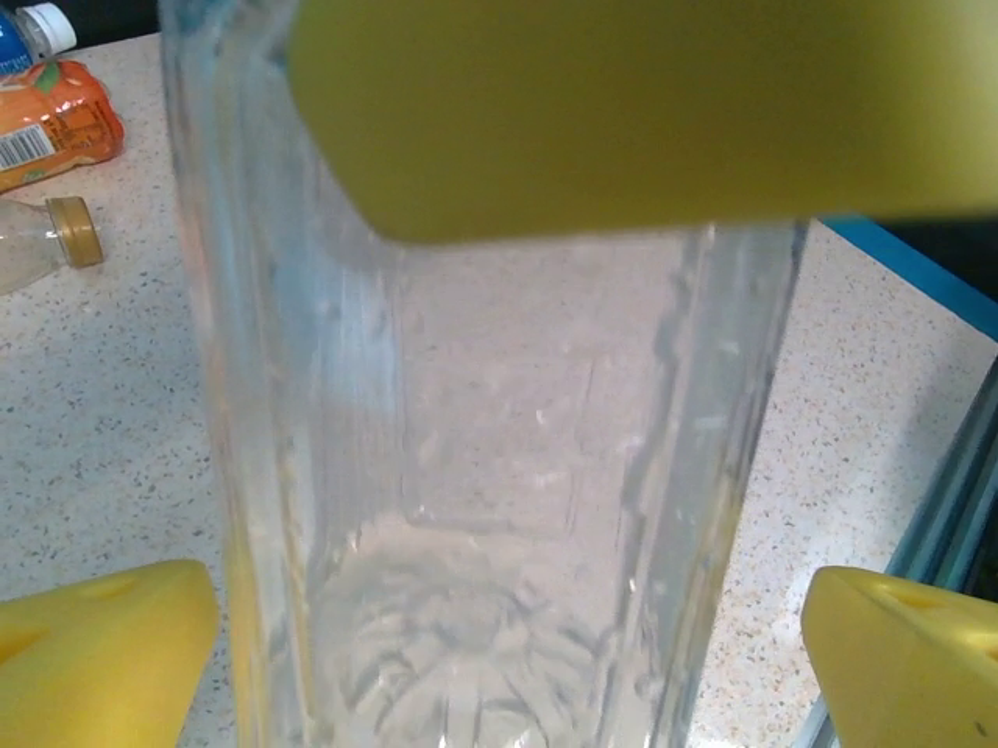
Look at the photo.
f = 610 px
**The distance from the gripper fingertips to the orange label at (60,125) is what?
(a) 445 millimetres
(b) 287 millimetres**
(a) 445 millimetres

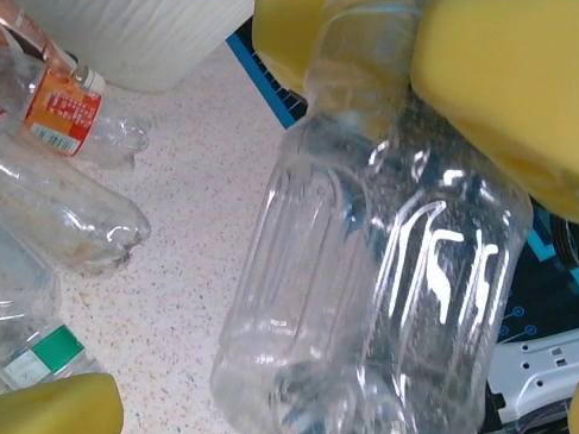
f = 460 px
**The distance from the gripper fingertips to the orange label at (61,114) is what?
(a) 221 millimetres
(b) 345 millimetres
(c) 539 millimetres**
(b) 345 millimetres

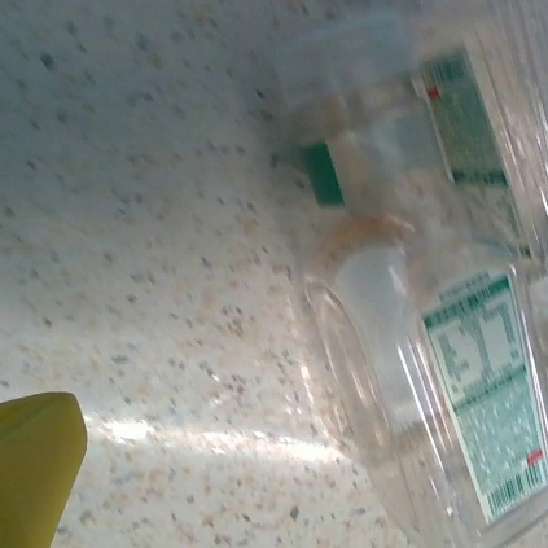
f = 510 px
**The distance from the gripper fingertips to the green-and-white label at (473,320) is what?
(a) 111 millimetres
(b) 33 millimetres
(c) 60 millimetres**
(c) 60 millimetres

